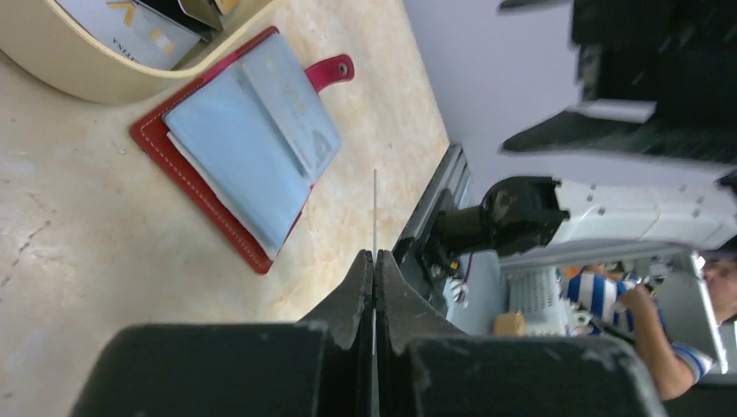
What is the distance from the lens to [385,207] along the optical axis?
0.396 metres

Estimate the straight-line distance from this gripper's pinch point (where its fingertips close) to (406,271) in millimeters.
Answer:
259

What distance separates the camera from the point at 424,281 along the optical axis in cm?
43.7

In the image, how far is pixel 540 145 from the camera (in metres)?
0.212

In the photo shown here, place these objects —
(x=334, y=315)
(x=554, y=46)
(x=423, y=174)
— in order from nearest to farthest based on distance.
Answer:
(x=334, y=315) < (x=423, y=174) < (x=554, y=46)

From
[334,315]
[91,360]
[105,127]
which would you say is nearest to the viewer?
[334,315]

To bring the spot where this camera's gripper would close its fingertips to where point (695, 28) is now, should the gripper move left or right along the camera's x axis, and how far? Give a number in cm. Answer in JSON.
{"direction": "right", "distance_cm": 17.3}

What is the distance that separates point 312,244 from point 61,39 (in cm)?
18.1

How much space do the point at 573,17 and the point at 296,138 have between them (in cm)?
19.2

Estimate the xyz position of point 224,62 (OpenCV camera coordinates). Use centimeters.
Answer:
(-9.3, -9.1, 23.2)

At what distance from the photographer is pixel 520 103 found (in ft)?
2.333

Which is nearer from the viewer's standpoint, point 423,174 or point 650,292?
point 423,174

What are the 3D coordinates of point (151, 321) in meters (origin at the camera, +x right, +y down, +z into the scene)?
(-0.099, 0.050, 0.165)

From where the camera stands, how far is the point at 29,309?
12.7cm

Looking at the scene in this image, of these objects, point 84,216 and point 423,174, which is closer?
point 84,216

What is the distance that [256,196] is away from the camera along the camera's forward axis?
0.722ft

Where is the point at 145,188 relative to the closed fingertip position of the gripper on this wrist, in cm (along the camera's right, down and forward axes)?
(-10.5, -2.9, 2.2)

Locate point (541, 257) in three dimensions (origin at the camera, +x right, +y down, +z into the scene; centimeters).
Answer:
(36.6, 10.7, 82.0)

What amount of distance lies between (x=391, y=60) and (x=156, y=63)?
1.274 ft

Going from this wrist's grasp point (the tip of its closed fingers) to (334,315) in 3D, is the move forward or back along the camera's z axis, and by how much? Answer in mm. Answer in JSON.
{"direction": "back", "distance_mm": 67}

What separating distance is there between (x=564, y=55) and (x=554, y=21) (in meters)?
0.060

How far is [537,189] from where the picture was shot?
448 mm

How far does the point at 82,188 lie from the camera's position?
0.148 m

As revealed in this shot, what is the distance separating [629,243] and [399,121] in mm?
555

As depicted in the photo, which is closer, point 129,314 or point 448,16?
point 129,314

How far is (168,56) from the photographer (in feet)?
0.592

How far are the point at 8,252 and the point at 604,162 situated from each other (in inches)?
31.62
